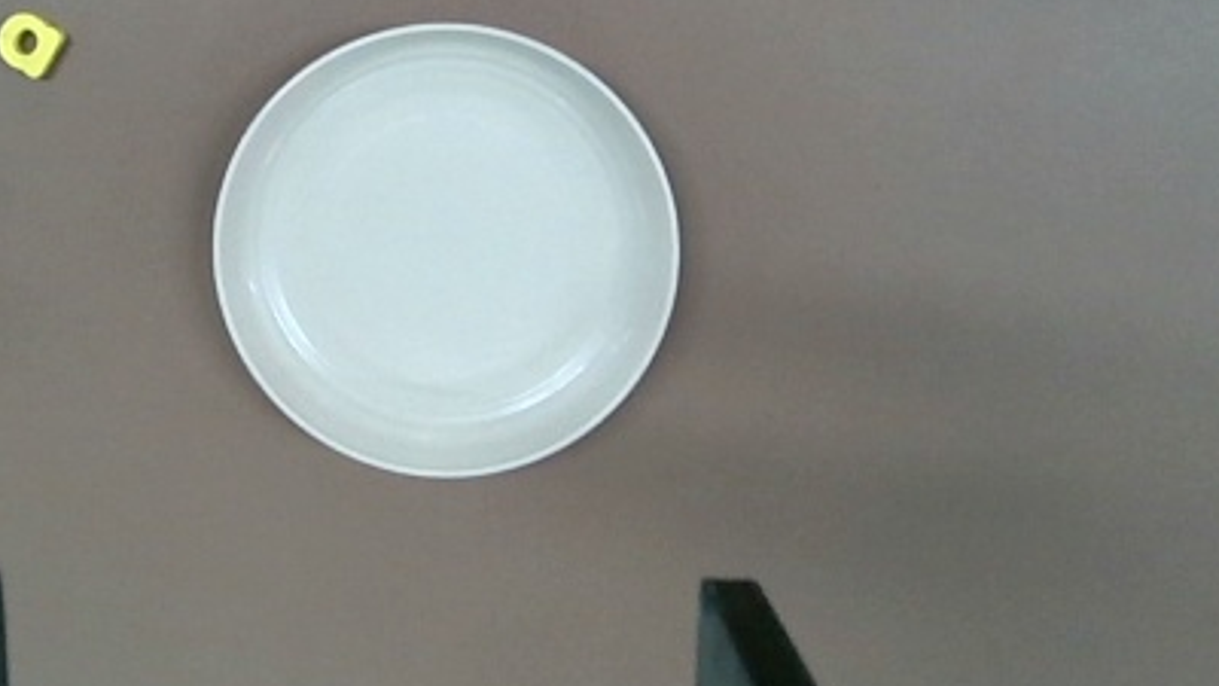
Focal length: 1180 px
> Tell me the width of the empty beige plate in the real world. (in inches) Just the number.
7.9
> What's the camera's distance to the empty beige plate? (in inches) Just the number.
20.7
